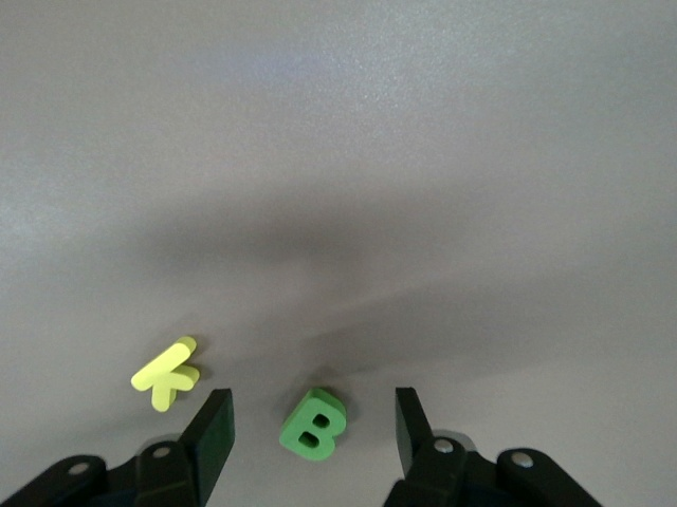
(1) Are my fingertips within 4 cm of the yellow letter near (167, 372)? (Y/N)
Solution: N
